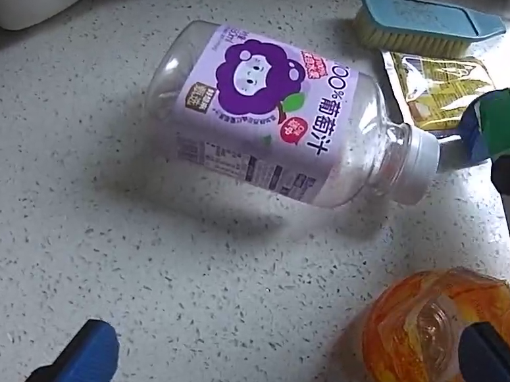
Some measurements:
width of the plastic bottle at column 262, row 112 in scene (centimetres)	6.6
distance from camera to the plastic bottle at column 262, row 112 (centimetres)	16.1
